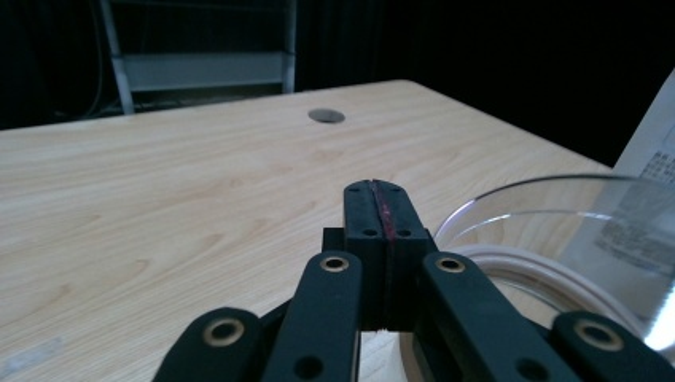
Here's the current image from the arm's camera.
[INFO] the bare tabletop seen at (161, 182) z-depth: 29.4 cm
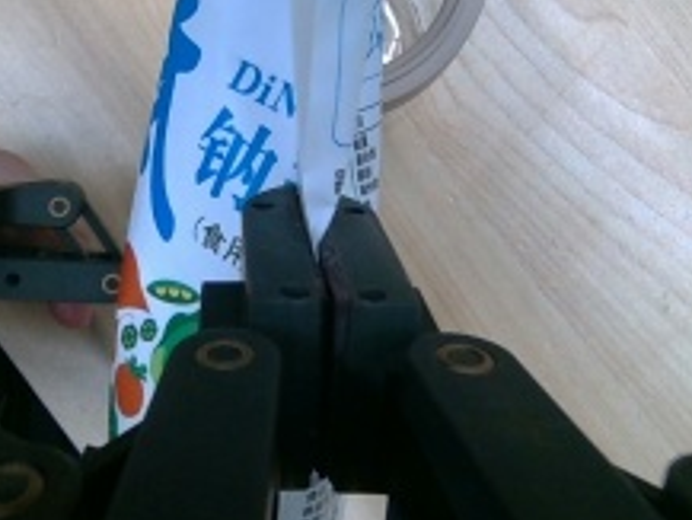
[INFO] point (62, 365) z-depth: 26.7 cm
